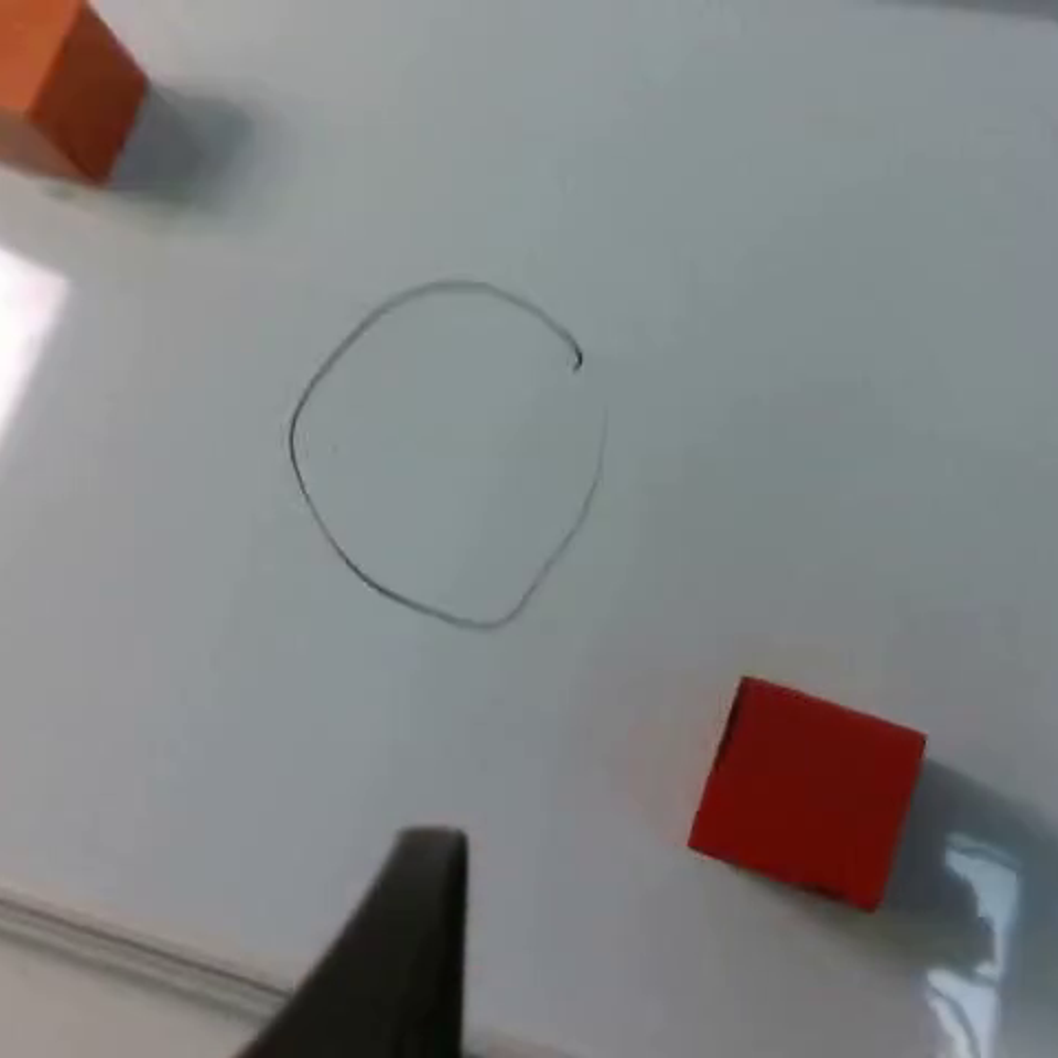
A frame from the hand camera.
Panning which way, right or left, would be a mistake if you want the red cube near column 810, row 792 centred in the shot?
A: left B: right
A
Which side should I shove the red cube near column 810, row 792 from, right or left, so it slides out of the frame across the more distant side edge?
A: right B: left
A
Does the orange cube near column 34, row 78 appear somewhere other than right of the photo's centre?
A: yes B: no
A
